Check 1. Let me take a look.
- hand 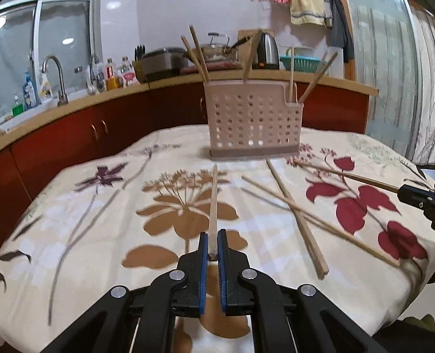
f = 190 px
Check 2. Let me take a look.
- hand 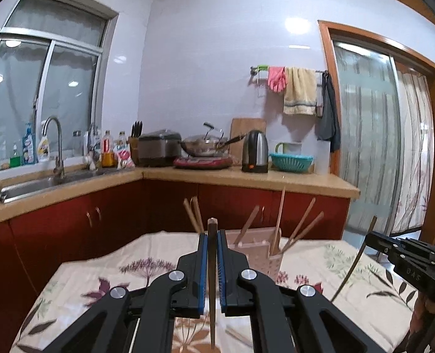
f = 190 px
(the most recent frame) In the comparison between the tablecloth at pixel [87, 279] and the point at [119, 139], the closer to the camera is the tablecloth at pixel [87, 279].
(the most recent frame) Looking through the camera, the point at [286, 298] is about 6.4 cm away.
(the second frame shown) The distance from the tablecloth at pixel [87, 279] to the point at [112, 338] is 50.2 cm.
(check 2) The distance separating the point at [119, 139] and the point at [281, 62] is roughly 135.3 cm.
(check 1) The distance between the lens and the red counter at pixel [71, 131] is 56.5 cm.
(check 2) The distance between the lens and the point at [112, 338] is 3.6 cm.
